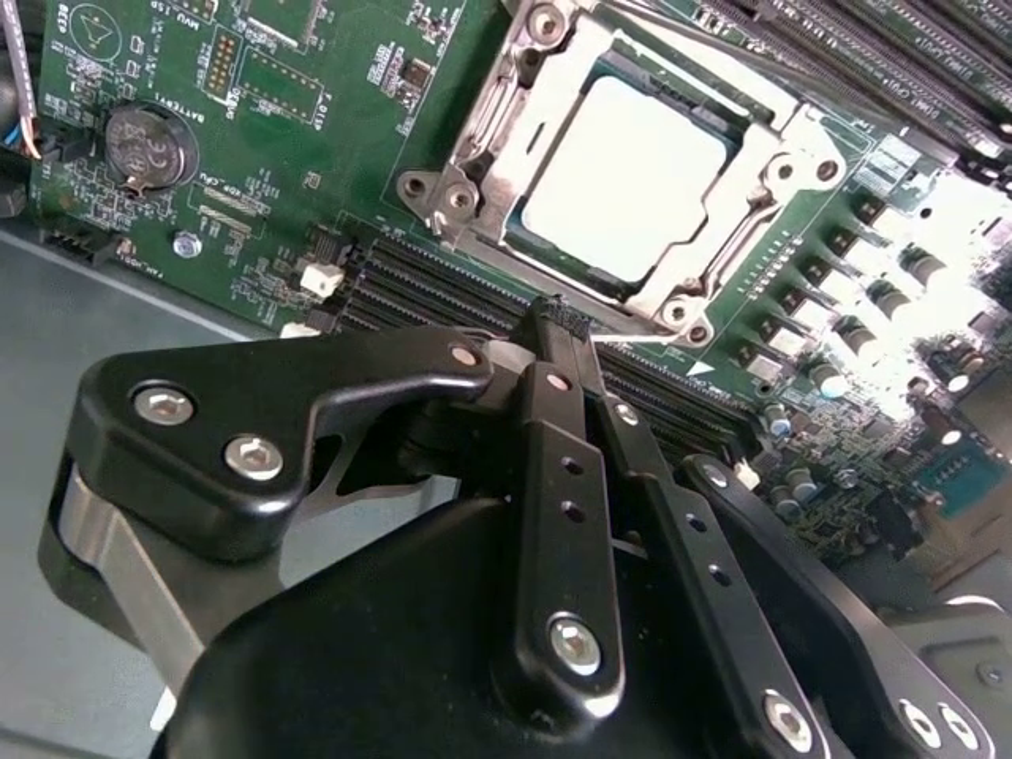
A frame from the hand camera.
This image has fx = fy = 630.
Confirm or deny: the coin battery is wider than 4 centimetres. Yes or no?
No
